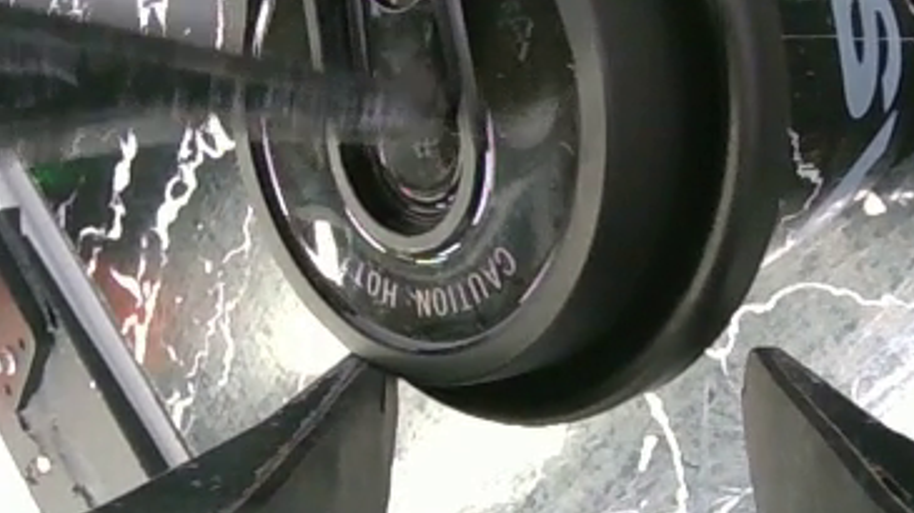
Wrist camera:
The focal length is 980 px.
The off-center distance of the black cup at pixel (667, 58) from the gripper centerline is 1 centimeter to the right.
